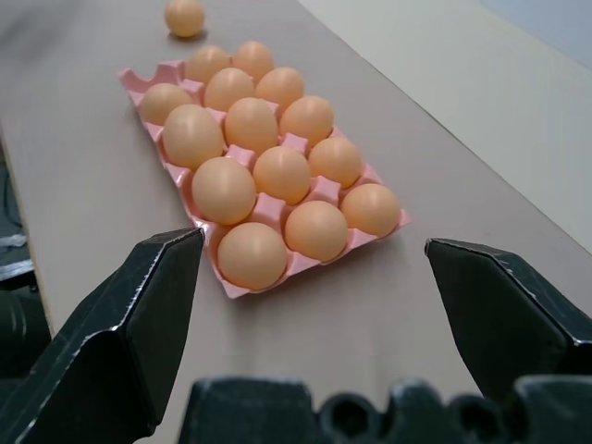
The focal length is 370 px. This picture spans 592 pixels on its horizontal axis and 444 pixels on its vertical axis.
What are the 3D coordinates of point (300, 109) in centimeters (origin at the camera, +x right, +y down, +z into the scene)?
(0.7, -8.7, 28.5)

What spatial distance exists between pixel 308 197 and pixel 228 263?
77 mm

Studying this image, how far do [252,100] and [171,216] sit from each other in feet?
0.344

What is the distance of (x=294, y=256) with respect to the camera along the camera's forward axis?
215 mm

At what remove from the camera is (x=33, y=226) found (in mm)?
235

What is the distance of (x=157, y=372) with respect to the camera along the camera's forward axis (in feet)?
0.219

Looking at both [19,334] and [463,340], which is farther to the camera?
[19,334]

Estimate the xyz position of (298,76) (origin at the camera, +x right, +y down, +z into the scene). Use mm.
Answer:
(6, -128, 322)

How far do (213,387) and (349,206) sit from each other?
202 mm

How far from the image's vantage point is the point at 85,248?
23.1 centimetres

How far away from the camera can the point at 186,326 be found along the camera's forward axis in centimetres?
8.6

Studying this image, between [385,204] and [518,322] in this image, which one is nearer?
[518,322]

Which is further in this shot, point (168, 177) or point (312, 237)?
point (168, 177)

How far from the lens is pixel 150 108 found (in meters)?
0.264

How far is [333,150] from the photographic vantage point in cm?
26.1

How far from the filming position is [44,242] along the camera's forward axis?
22.8 centimetres

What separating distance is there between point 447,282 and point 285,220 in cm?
15.1
